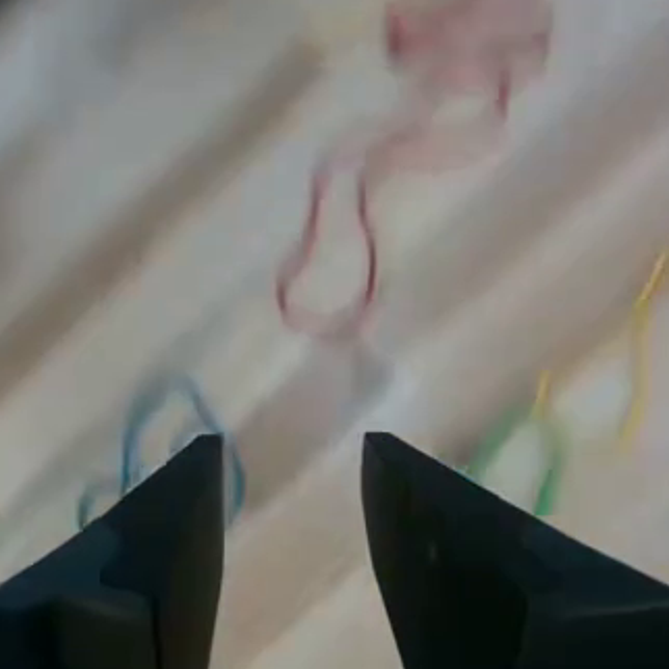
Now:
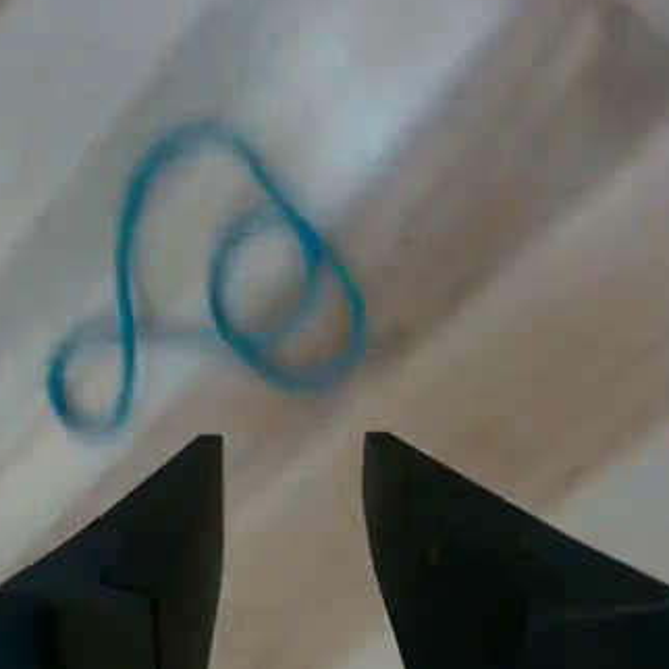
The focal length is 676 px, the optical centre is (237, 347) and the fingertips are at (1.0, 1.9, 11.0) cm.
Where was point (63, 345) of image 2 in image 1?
[87, 494]
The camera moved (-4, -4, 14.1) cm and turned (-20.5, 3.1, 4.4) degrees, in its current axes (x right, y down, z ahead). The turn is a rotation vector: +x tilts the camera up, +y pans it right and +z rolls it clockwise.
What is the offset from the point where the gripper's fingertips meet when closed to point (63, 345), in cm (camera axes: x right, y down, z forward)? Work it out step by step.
In image 1: (87, 494)
Lens distortion: small
Corrected for the turn = (87, 494) rotated by (20.5, -3.1, -4.4) degrees = (53, 262)
Disparity in y = 262 − 345 = -83 px
Pixels from centre = 262 − 347 = -85 px
Depth = (focal length × move down − pixels from centre × move ahead) ÷ disparity = (676 × (-4) − (-85) × 14.1) ÷ (-83) = (-2704 − (-1198.5)) ÷ (-83) = -1505.5 ÷ (-83) = 18.1 cm
Right of the camera = (x − centre x) × depth ÷ focal length = (63 − 237) × 18.1 ÷ 676 = -4.7 cm
Down from the camera = (y − centre y) × depth ÷ focal length = (345 − 347) × 18.1 ÷ 676 = -0.1 cm
From the fingertips = (right, down, depth) − fingertips = (-4.7, -0.1, 18.1) − (1.0, 1.9, 11.0) = (-5.7, -2.0, 7.1) cm
Would the fingertips close on that exact spot? no
